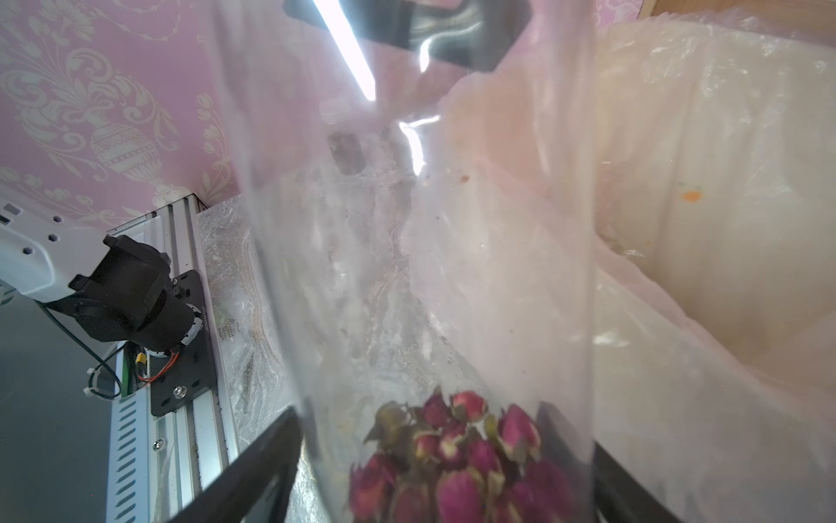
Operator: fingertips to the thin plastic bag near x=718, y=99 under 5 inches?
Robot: No.
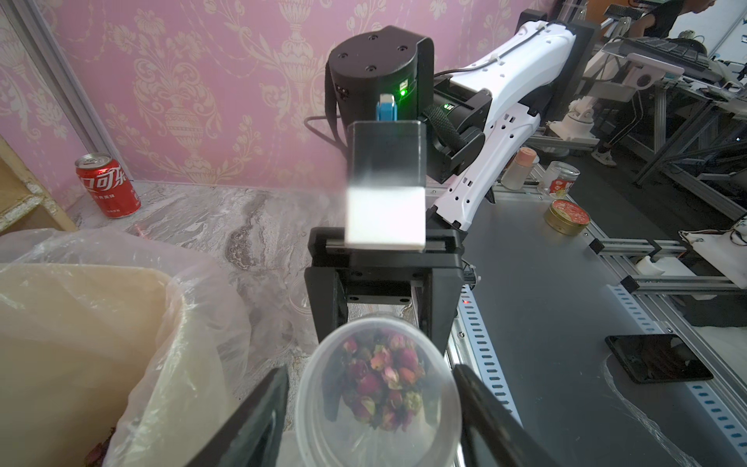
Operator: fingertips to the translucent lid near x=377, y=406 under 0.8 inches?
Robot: Yes.
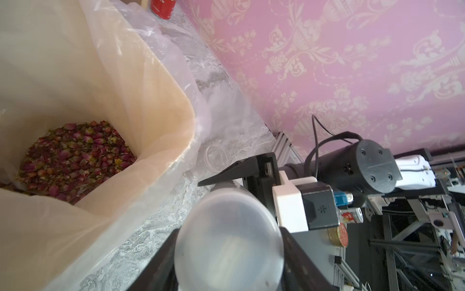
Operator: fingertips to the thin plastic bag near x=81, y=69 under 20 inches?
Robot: Yes.
